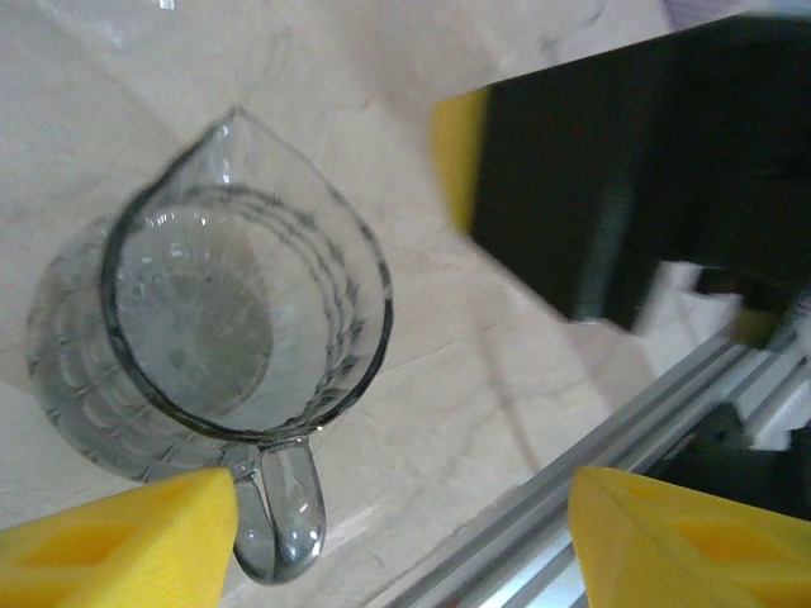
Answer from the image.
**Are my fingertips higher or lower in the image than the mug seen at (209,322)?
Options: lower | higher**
lower

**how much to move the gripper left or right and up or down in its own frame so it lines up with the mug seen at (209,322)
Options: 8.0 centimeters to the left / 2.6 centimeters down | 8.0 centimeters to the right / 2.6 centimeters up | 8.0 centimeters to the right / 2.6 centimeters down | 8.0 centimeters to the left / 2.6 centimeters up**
8.0 centimeters to the left / 2.6 centimeters down

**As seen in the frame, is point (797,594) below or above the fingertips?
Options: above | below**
below

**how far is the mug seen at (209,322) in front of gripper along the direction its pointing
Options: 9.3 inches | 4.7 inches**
4.7 inches

